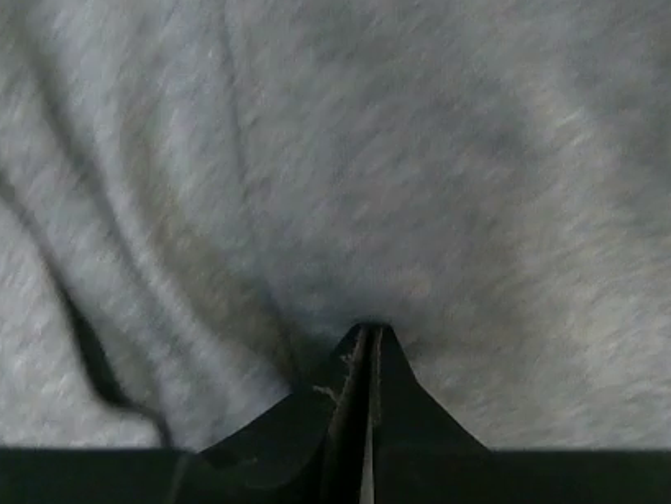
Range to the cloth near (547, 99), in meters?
around 0.127 meters

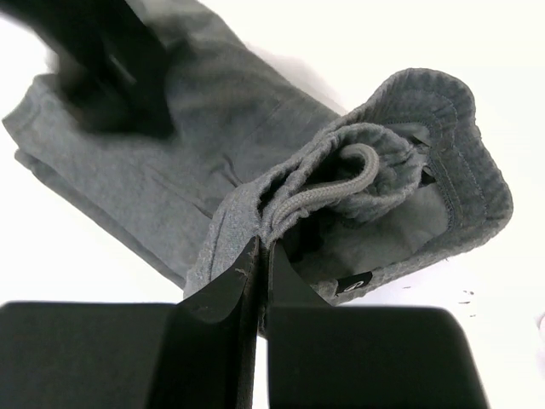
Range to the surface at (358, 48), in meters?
around 0.345 meters

